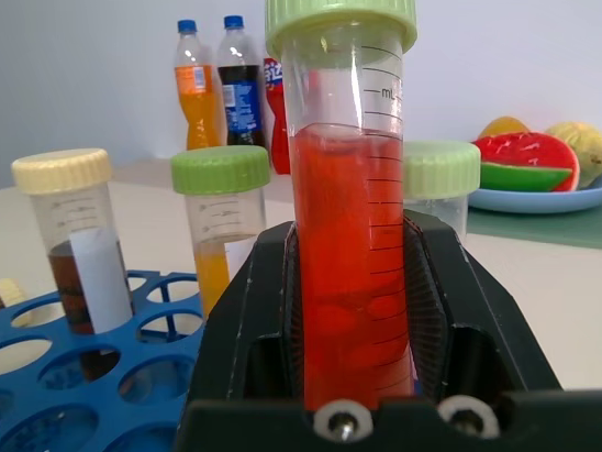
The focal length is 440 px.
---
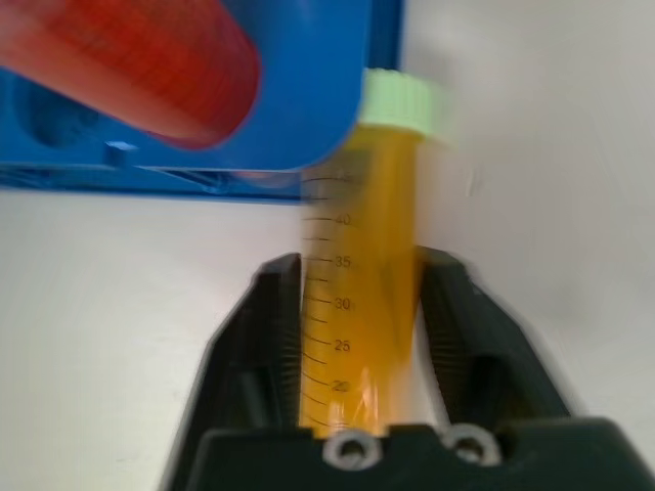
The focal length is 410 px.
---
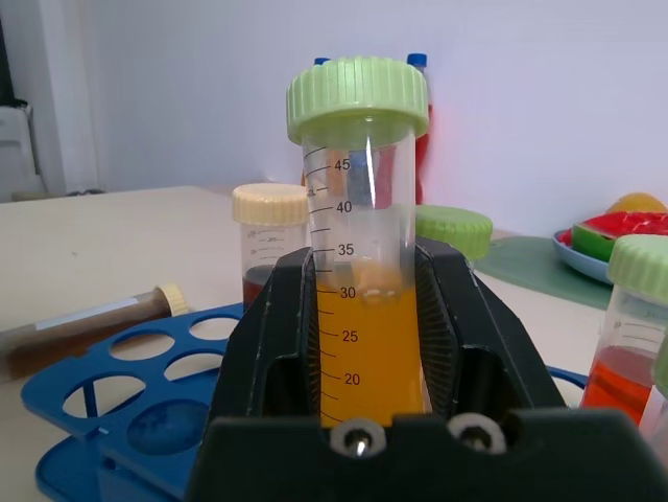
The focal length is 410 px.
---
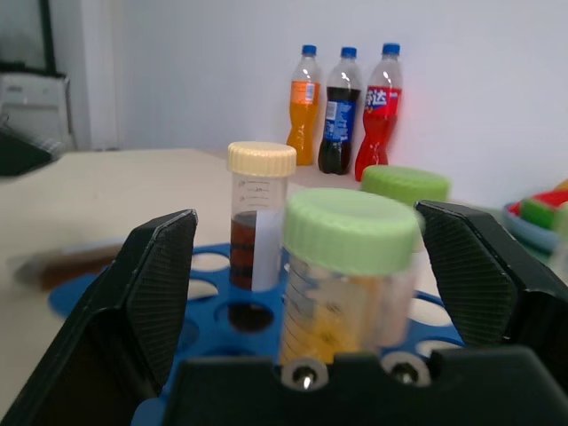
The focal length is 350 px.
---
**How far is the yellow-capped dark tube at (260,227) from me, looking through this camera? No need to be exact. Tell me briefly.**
The camera is 18 cm from the yellow-capped dark tube at (260,227).

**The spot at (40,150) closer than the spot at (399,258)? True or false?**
False.

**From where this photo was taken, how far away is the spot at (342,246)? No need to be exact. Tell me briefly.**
Somewhere near 8 cm.

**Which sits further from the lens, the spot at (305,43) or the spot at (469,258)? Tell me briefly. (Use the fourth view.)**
The spot at (305,43) lies farther out.

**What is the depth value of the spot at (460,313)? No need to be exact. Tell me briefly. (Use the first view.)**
The depth is 7 cm.

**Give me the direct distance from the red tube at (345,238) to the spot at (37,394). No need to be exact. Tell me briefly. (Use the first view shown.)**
Somewhere around 12 cm.

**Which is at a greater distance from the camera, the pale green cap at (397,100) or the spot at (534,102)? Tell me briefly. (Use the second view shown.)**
Probably the spot at (534,102).

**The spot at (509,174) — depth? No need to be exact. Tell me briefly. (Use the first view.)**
Close to 39 cm.

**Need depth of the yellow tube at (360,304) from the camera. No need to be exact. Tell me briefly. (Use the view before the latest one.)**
9 cm.

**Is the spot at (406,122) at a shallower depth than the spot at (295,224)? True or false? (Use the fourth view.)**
False.

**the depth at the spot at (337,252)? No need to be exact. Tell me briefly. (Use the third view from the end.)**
Looks like 9 cm.

